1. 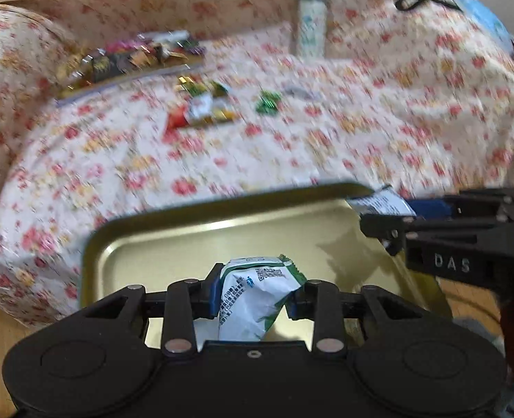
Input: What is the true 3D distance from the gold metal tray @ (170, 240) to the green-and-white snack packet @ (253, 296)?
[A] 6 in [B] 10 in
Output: [A] 6 in
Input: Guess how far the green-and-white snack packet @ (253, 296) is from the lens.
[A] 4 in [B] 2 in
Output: [A] 4 in
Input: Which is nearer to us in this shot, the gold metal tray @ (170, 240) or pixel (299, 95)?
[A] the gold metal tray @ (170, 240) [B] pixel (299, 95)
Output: [A] the gold metal tray @ (170, 240)
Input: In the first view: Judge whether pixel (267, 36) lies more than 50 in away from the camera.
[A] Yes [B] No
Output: [B] No
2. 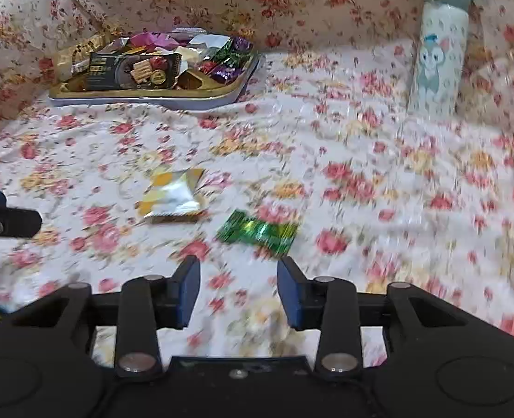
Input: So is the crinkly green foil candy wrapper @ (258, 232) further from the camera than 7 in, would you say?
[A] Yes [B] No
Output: [A] Yes
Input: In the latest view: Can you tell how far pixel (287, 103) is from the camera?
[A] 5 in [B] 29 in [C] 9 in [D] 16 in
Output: [D] 16 in
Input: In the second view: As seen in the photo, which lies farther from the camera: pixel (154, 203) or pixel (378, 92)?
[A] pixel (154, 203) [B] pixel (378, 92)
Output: [B] pixel (378, 92)
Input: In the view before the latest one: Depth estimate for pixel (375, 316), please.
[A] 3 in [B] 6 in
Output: [A] 3 in
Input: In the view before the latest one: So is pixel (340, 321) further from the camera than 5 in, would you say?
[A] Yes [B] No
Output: [B] No
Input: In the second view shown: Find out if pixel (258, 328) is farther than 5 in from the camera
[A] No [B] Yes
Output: [B] Yes
